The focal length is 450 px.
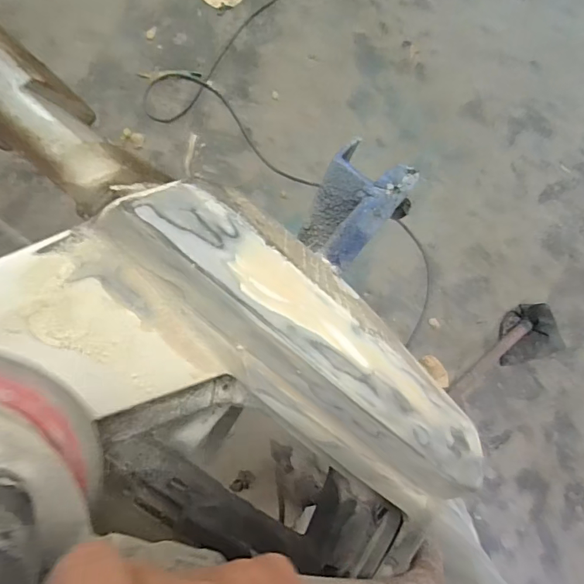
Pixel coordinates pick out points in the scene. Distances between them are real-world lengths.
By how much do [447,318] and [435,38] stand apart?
2.728 feet

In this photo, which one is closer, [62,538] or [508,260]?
[62,538]

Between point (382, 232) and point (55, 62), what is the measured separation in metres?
1.125

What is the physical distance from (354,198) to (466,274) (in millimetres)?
990

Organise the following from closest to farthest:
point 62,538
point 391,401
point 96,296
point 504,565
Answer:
point 62,538, point 96,296, point 391,401, point 504,565

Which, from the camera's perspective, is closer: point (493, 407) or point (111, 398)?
point (111, 398)

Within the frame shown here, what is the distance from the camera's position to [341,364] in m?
0.256

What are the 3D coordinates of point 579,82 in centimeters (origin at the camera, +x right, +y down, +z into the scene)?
(86.9, -63.2, 129.5)

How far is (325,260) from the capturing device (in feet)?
1.119

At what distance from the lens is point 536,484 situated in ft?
4.059

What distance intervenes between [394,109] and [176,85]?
2.101 feet

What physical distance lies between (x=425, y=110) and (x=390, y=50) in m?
0.207

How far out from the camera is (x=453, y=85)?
1.311 meters

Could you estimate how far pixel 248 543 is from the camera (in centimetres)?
32.9

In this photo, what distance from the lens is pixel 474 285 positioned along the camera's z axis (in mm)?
1239

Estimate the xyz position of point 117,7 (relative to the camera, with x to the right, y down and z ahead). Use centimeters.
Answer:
(-51.5, -84.3, 137.1)

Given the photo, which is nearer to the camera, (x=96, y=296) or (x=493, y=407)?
(x=96, y=296)

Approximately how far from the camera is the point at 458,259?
1258 millimetres

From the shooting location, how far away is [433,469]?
29.6 cm

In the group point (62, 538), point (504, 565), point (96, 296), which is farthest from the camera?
point (504, 565)

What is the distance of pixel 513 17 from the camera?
130.9 cm

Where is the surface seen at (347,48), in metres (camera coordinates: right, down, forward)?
(0.165, -0.721, 1.318)

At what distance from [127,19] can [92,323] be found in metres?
1.403
